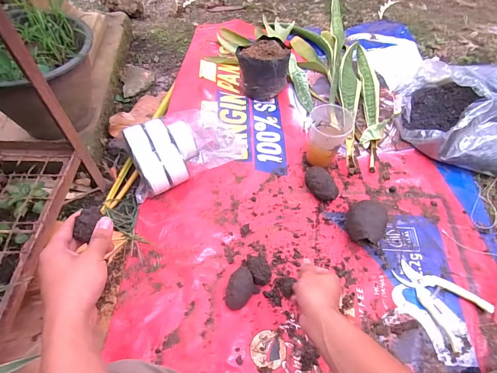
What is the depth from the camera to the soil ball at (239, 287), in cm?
56.3
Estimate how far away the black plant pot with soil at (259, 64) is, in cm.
88.1
